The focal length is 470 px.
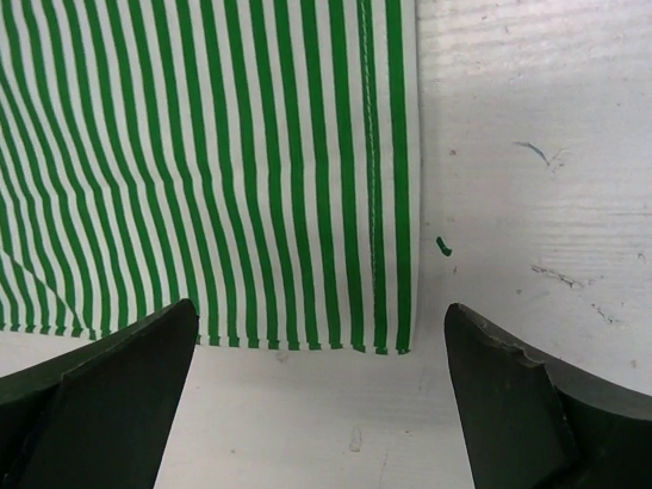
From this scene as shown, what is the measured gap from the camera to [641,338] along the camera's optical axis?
162mm

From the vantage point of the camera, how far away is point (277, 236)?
191 mm

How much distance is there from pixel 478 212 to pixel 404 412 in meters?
0.093

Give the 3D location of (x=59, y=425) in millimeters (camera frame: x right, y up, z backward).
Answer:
(-45, -30, -78)

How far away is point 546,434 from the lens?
0.076 m

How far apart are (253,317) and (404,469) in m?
0.099

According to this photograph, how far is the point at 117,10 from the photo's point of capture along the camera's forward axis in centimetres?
18.2

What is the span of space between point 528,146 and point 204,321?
15.4 cm

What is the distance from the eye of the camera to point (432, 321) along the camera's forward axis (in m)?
0.183

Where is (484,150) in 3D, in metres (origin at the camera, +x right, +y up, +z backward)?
(0.054, 0.032, -0.159)

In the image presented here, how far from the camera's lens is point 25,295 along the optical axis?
244mm

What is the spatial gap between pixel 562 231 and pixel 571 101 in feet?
0.141

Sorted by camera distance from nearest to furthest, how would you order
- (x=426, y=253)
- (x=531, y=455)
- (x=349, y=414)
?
(x=531, y=455) → (x=426, y=253) → (x=349, y=414)

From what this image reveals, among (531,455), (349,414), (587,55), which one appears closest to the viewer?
(531,455)

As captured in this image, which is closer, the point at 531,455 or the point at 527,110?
the point at 531,455

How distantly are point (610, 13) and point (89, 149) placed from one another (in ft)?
0.656

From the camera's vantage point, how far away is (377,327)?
19.1 cm

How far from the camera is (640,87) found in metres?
0.141

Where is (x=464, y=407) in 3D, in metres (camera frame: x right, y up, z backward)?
(0.038, -0.045, -0.126)

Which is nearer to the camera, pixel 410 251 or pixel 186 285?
pixel 410 251

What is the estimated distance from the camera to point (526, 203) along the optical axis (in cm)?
16.0

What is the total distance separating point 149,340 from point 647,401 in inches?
4.10

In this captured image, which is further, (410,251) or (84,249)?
(84,249)
